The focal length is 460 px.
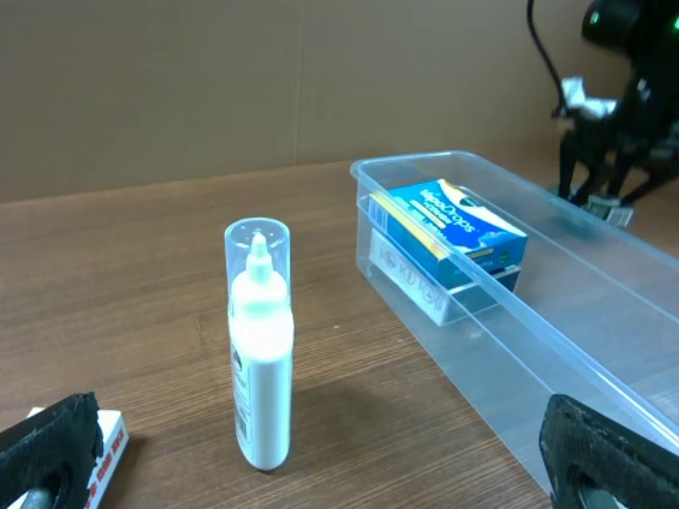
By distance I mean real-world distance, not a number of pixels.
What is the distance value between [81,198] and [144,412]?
0.344 meters

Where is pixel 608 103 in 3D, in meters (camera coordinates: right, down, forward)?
(0.276, -0.154, 0.477)

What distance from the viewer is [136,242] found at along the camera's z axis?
45.1 centimetres

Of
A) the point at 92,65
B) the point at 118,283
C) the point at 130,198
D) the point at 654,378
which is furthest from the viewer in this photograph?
the point at 130,198

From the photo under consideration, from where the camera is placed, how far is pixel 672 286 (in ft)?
0.974

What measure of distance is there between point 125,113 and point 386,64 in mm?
343

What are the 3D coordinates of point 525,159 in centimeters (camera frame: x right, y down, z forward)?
(28.8, -14.8, 72.3)

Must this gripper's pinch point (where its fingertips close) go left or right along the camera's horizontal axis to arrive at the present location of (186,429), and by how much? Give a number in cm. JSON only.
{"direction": "left", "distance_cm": 8.9}

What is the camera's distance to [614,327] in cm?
34.0

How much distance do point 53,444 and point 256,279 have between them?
0.127 m

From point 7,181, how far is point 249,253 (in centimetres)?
45.2

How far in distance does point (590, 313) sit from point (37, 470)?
370 mm

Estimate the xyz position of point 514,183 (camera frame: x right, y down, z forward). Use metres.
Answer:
(0.147, -0.060, 0.392)

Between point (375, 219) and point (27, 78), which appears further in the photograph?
point (27, 78)

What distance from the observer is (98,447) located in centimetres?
9.5

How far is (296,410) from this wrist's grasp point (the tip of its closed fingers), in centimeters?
20.9

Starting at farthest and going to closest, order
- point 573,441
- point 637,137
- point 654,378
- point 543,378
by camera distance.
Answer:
1. point 637,137
2. point 654,378
3. point 543,378
4. point 573,441

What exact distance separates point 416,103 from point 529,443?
1.746 ft

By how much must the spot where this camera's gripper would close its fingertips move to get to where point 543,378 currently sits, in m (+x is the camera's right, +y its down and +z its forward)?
(0.111, 0.031, 0.147)

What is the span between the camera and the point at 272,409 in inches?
8.88

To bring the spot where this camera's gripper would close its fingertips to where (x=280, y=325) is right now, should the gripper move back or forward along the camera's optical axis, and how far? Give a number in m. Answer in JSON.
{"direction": "forward", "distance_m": 0.114}

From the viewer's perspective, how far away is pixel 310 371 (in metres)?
0.321

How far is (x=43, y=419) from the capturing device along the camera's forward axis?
77mm

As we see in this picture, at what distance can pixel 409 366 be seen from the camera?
332mm

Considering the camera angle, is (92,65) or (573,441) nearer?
(573,441)

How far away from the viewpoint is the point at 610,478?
2.94 inches

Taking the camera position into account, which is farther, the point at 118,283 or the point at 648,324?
the point at 118,283
